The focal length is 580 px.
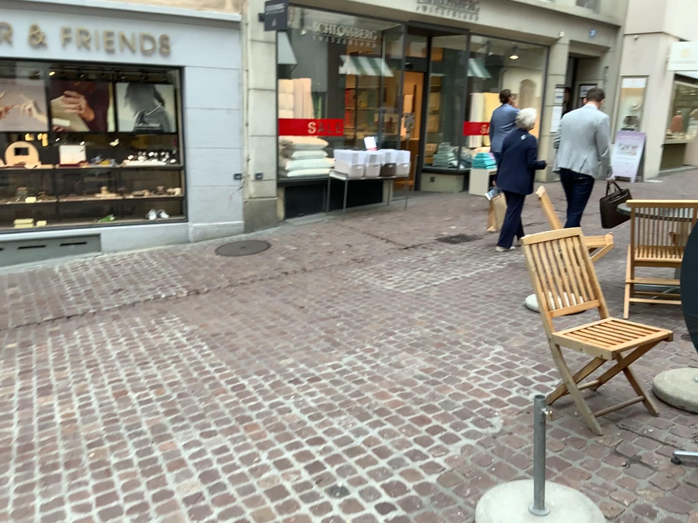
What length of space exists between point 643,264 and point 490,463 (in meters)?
2.49

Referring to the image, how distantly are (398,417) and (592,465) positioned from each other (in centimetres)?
95

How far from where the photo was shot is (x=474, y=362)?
3.66 m

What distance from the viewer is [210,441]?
2.91m

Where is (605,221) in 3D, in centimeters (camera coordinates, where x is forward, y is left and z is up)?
(443, -199, 31)

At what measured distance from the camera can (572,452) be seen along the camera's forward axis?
8.52 feet

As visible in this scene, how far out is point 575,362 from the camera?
139 inches

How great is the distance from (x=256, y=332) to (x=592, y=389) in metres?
2.45

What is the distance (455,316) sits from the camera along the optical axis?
4570 mm

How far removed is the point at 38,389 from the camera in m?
3.69

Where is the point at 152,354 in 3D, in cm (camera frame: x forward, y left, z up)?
(419, 137, -66)

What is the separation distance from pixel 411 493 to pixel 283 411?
1.01 metres

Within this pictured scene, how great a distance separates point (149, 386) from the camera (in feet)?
11.9

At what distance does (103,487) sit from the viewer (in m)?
2.59

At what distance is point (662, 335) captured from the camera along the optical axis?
2.83 metres

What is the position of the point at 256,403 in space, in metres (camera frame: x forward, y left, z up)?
(3.31, 0.49, -0.80)

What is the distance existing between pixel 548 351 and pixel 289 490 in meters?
2.07

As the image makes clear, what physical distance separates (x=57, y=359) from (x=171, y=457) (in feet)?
6.17
